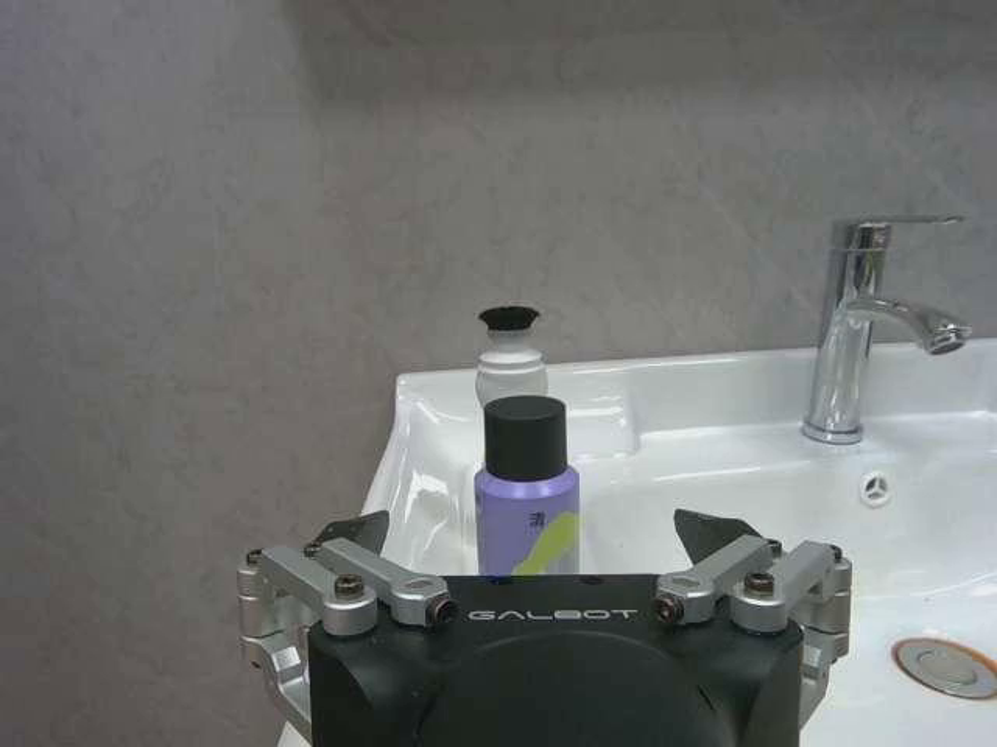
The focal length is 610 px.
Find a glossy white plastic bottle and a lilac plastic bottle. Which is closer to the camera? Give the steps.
Glossy white plastic bottle: at (510, 372), depth ≈ 35.1 cm
Lilac plastic bottle: at (528, 522), depth ≈ 24.1 cm
Compare the depths: 24.1 < 35.1
Answer: lilac plastic bottle
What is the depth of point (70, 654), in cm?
62.1
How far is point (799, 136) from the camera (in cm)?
55.7
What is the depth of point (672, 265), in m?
0.575
